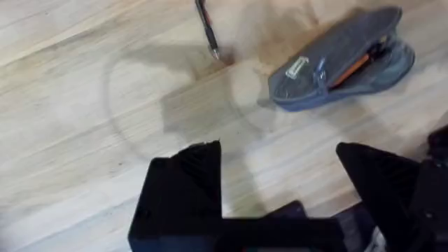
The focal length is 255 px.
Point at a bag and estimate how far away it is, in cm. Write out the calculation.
Location: (343, 64)
Edge pixels: (268, 82), (404, 42)
Size in the image = sqrt((404 - 268)^2 + (82 - 42)^2) = 142 px
Physical size ≈ 23.1 cm
Depth = focal length * physical size / size in the image = 255 * 23.1 / 142 = 41.5 cm
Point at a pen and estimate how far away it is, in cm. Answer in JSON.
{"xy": [208, 31], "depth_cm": 41.1}
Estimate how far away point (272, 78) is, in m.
0.434
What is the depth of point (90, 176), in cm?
43.2
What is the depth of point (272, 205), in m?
0.497
